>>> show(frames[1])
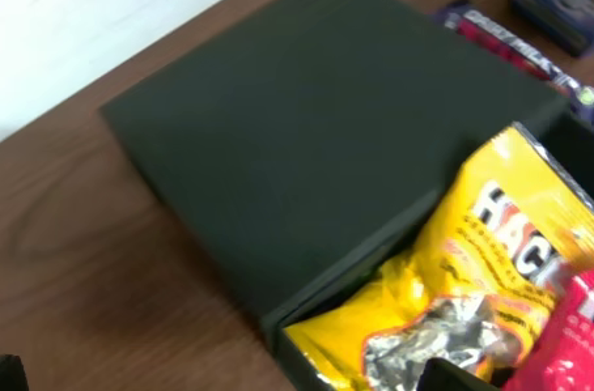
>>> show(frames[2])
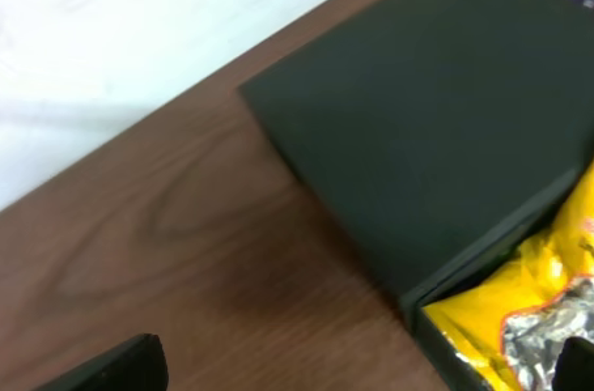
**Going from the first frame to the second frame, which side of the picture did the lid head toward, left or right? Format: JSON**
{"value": "right"}

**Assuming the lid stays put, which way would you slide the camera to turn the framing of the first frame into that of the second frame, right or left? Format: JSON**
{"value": "left"}

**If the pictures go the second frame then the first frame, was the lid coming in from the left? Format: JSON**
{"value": "no"}

